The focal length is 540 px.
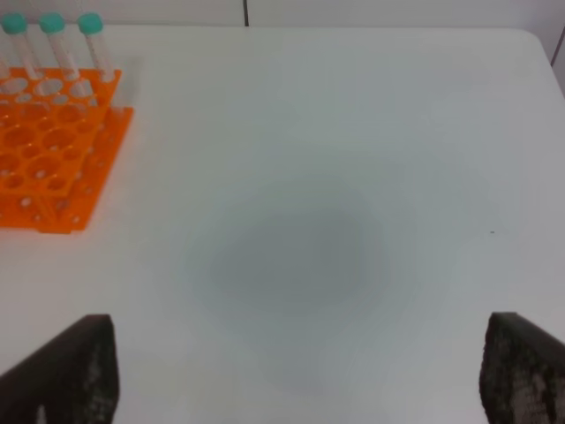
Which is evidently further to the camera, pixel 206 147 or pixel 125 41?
pixel 125 41

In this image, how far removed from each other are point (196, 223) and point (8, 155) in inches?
6.78

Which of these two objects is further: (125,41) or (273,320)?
(125,41)

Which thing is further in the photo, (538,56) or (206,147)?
(538,56)

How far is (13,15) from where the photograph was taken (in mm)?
516

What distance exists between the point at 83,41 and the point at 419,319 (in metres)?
0.54

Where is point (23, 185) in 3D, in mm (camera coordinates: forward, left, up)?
(446, 215, 22)

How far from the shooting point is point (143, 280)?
44.3 cm

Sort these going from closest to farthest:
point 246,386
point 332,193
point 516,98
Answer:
point 246,386 < point 332,193 < point 516,98

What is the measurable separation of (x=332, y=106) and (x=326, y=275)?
22.5cm

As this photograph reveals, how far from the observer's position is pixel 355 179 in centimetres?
51.8

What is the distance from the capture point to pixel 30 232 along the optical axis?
477 mm

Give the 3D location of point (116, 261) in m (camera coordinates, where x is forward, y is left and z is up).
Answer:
(0.456, 0.141, -0.041)

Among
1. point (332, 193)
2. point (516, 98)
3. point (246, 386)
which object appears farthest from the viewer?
point (516, 98)

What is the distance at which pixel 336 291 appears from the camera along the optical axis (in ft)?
1.43

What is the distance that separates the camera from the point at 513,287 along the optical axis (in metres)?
0.44

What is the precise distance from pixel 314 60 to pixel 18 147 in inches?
13.60

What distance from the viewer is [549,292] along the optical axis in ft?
1.42

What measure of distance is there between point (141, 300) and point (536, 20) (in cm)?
58.7

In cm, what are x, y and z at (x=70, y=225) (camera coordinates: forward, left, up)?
(47.6, 18.8, -1.1)

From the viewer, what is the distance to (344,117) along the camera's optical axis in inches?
22.84

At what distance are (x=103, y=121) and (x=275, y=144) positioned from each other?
17.7 centimetres

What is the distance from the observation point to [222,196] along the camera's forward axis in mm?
505
